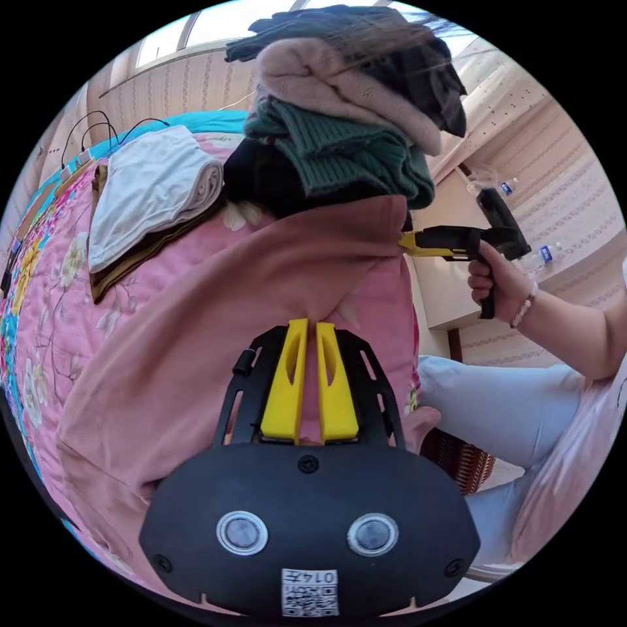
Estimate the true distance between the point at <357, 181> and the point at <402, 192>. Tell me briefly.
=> 8.2 centimeters
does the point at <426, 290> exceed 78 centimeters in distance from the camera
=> Yes
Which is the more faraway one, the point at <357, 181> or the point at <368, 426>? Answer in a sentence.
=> The point at <357, 181> is further away.
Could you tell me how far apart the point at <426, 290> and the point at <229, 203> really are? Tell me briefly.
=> About 124.5 centimeters apart.
